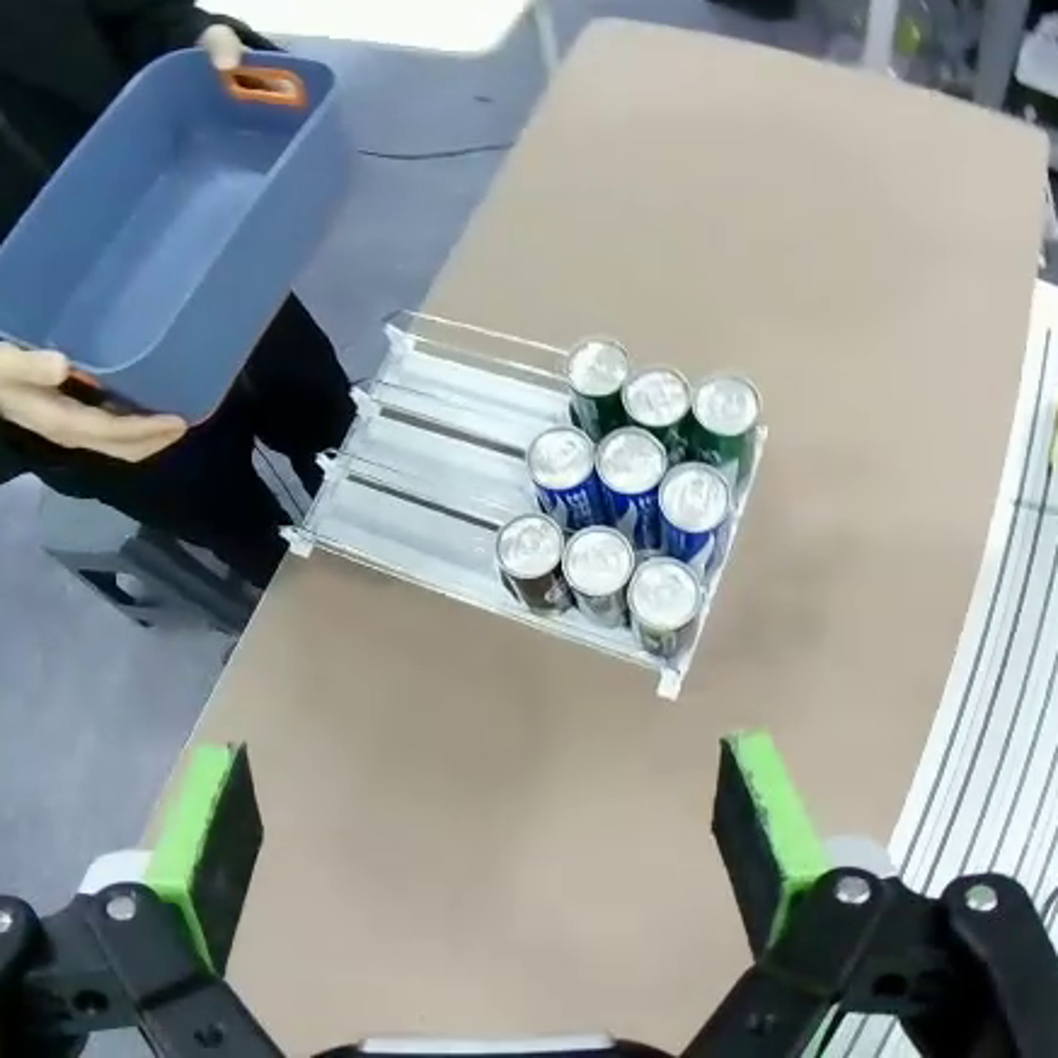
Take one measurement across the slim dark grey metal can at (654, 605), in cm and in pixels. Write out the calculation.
Real size ~ 5.2 cm
Edges: (628, 600), (699, 616)
Size in the image = sqrt((699 - 628)**2 + (616 - 600)**2) = 73 px
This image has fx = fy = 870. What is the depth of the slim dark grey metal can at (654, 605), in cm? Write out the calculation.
Depth = focal length * real size / size in the image = 870 * 5.2 / 73 = 62.0 cm
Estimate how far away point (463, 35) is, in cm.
105.8
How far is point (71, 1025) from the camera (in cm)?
8.0
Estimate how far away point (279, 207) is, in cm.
55.1
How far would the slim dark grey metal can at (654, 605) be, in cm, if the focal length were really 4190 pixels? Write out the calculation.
Depth = focal length * real size / size in the image = 4190 * 5.2 / 73 = 298.5 cm
